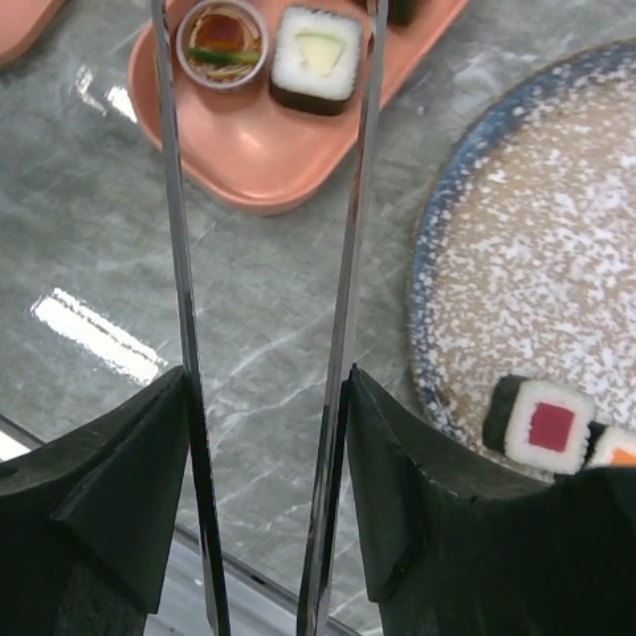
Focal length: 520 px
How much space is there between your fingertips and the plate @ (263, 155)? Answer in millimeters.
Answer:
Roughly 156 mm.
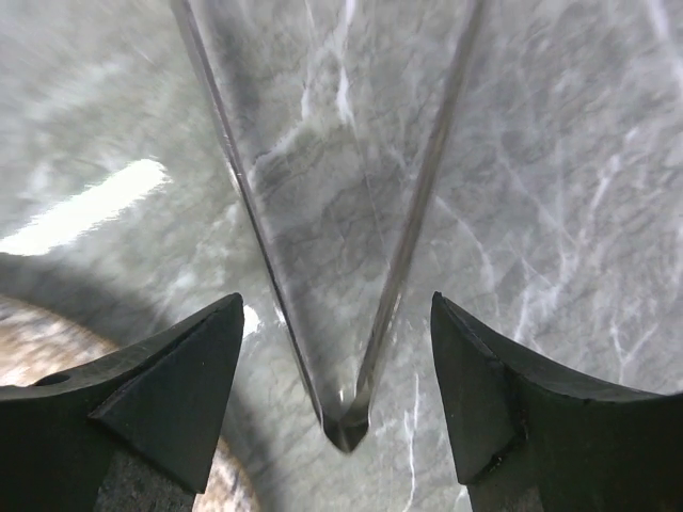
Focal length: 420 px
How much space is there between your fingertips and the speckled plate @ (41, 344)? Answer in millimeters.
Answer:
Roughly 118 mm.
